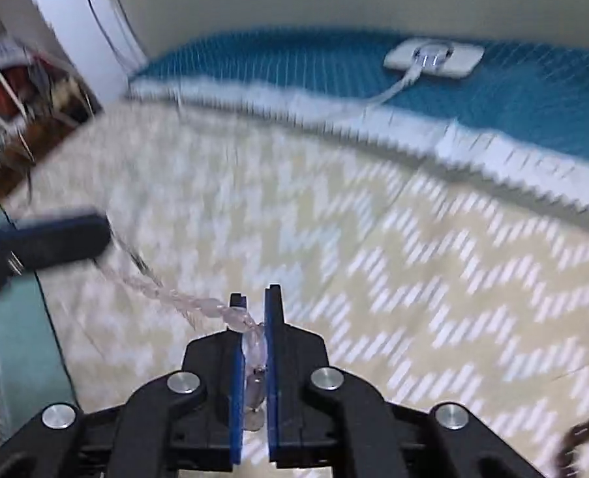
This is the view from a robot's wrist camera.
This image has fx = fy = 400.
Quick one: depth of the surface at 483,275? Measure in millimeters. about 196 mm
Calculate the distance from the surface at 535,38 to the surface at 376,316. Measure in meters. about 0.306 m
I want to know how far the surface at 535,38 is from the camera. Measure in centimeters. about 29.6 cm
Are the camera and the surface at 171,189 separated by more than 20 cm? yes
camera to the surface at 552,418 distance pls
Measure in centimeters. about 12.5 cm
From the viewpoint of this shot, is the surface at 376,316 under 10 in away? yes
